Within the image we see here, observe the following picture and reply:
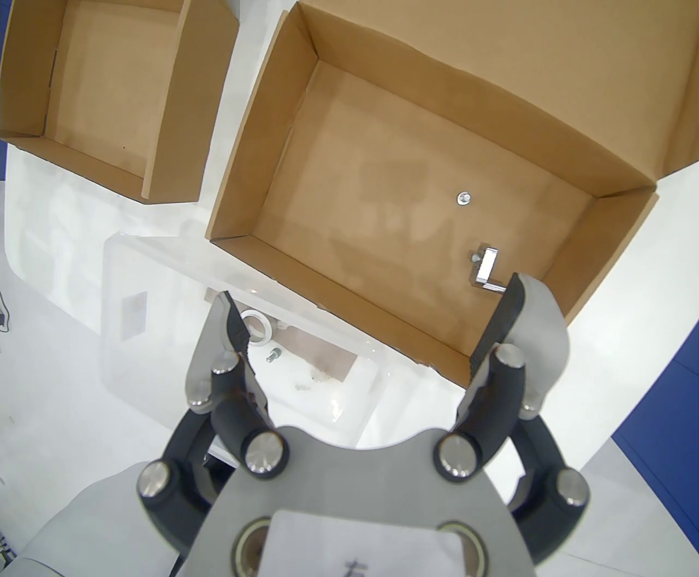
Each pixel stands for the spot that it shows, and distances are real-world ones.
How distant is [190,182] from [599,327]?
475mm

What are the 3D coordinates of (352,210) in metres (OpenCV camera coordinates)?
(-0.005, -0.069, 0.280)

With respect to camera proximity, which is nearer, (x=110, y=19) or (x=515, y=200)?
(x=515, y=200)

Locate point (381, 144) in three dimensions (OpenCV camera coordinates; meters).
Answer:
(0.025, -0.131, 0.262)

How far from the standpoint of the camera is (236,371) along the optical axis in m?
0.083

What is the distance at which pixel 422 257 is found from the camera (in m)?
0.277

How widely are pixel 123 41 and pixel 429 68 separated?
393mm

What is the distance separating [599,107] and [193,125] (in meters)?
0.361

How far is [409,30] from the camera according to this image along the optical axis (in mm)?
186

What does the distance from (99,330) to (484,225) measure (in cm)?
58.4

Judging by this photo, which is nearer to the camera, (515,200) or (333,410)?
(515,200)

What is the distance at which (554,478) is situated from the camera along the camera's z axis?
0.066 m

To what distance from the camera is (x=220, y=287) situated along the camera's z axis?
22.9 cm

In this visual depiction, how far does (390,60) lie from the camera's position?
0.211m

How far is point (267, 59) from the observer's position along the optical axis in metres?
0.199

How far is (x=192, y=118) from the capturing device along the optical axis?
0.857 feet

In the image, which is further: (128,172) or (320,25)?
(128,172)
